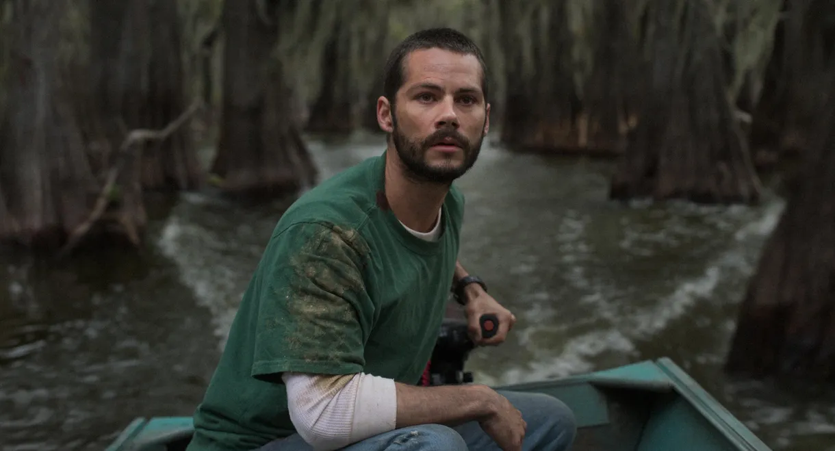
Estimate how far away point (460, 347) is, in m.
2.85
